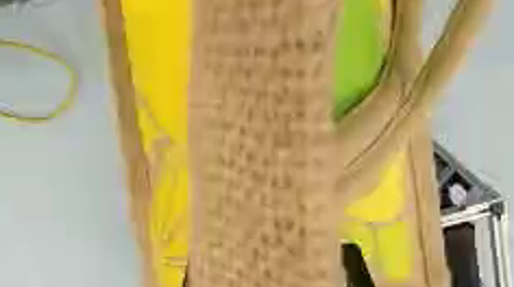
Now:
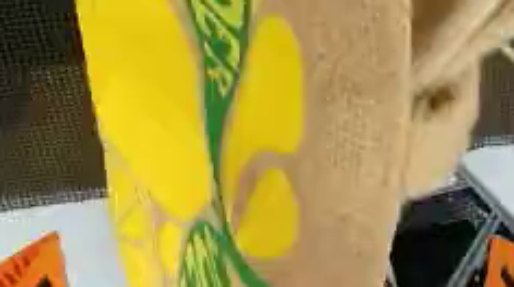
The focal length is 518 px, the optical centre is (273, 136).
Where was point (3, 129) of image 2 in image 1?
out of view
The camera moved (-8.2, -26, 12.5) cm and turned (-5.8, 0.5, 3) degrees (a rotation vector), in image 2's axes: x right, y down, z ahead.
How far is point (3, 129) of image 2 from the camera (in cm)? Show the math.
Match in image 1: out of view, so can't triangulate
Depth by eye ≈ 39.2 cm
